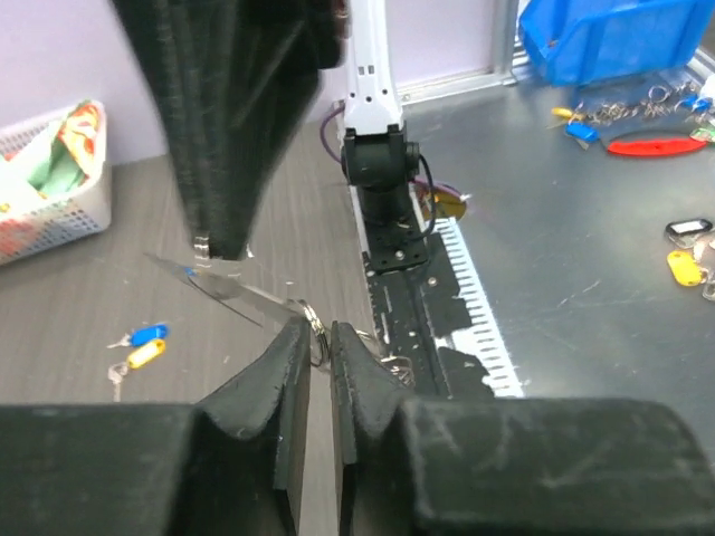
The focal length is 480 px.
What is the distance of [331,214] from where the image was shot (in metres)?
0.685

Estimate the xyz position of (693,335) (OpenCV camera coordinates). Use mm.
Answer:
(331, 67, 495)

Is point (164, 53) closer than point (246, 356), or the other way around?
point (164, 53)

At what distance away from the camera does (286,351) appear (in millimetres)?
113

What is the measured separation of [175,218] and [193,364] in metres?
0.274

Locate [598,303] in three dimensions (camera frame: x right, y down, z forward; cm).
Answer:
(25.8, 3.8, 53.4)

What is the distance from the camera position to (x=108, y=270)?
676 mm

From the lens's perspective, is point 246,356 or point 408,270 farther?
point 408,270

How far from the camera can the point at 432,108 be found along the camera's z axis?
815 mm

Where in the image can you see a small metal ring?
[316, 329]

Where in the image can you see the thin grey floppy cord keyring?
[227, 289]

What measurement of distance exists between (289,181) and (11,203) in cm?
40.0

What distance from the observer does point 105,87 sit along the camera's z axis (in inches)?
30.69

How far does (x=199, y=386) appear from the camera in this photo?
53.3cm

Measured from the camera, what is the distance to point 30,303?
0.655 meters

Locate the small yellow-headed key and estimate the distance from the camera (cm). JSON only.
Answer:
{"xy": [145, 354], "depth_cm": 56.8}

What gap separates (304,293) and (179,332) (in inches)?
6.43

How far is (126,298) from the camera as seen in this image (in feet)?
2.082

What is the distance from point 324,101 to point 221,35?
0.784m
